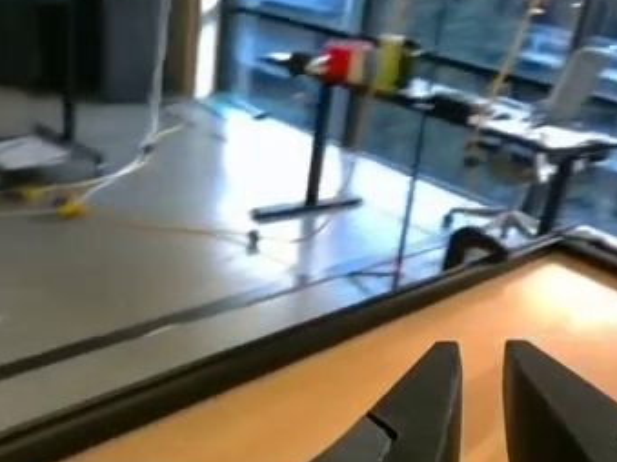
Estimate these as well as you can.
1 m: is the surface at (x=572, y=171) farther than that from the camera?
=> yes
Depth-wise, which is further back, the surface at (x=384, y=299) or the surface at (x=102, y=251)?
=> the surface at (x=102, y=251)
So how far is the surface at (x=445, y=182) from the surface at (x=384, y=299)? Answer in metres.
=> 3.18 m
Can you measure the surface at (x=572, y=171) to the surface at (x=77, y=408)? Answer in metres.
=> 2.25 m
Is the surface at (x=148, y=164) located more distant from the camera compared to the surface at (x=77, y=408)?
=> yes
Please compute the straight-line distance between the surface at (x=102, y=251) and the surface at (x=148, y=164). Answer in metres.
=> 1.11 m
